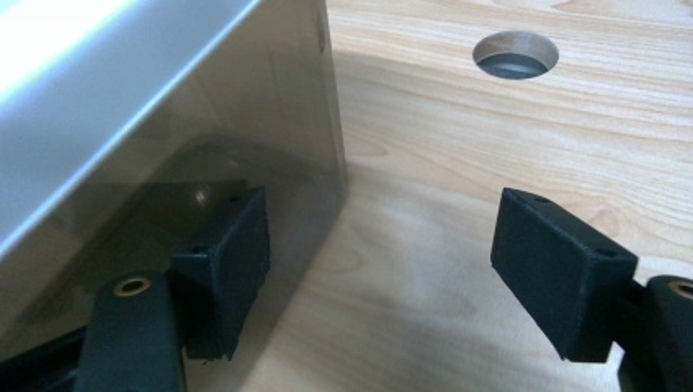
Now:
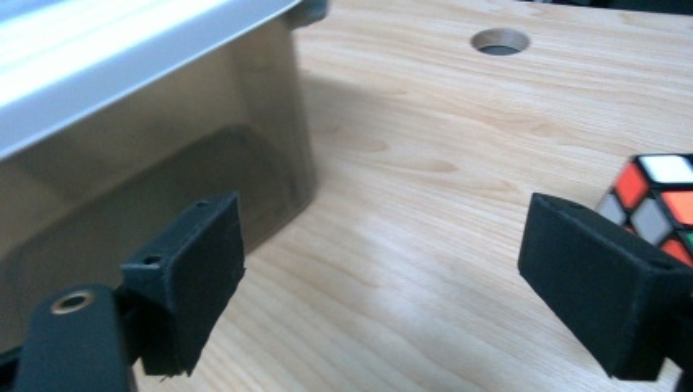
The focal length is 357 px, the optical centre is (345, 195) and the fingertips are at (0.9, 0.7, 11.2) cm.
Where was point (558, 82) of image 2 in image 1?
[612, 127]
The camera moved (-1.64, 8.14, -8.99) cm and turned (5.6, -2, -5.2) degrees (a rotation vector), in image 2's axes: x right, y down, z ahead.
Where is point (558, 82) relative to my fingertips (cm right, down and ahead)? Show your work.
In image 1: (612, 127)
Lens distortion: small
With the camera's turn undone = (612, 127) rotated by (-5.6, 2, 5.2) degrees = (633, 187)
Disparity in y = 187 - 82 = 105 px
Pixels from centre = 187 - 195 = -8 px
Depth = (focal length · move down - pixels from centre · move ahead) / disparity = (357 · 8.14 - (-8) · (-8.99)) / 105 = (2905.98 - 71.92) / 105 = 2834.06 / 105 = 27.0 cm
Right of the camera ≈ 16.2 cm
Down from the camera ≈ -8.7 cm
Offset = (right, down, depth) - fingertips = (16.2, -8.7, 27.0) - (0.9, 0.7, 11.2) = (15.3, -9.4, 15.8) cm
Would the fingertips close on that exact spot? no
